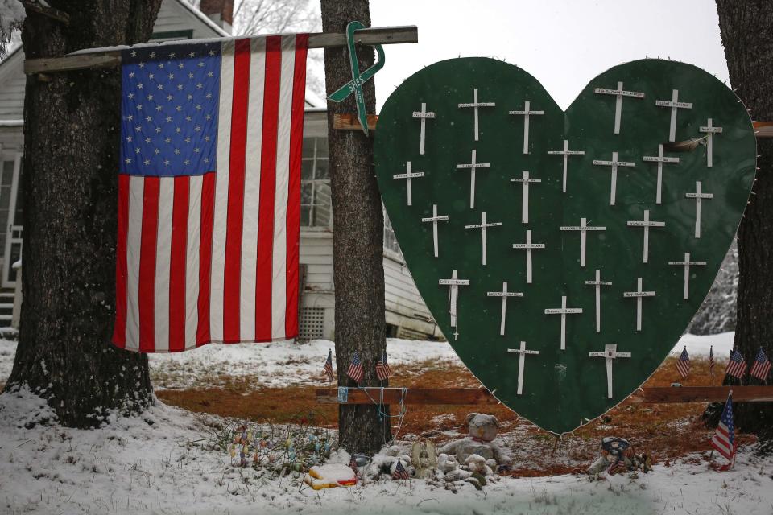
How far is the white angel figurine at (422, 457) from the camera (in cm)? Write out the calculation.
Edge pixels: (424, 441), (424, 478)
Physical size ≈ 26.4 cm
Size in the image = 478 - 441 = 37 px
Focal length ≈ 630 px
Depth = focal length × physical size / size in the image = 630 × 26.4 / 37 = 449.5 cm
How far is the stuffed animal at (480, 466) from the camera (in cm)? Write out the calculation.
Edge pixels: (464, 463), (493, 470)
Physical size ≈ 20.9 cm
Size in the image = √((493 - 464)² + (470 - 463)²) = 30 px
Depth = focal length × physical size / size in the image = 630 × 20.9 / 30 = 438.9 cm
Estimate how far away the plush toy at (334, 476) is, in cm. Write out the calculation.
Edge pixels: (304, 479), (355, 474)
Physical size ≈ 35.3 cm
Size in the image = √((355 - 304)² + (479 - 474)²) = 51 px
Depth = focal length × physical size / size in the image = 630 × 35.3 / 51 = 436.1 cm
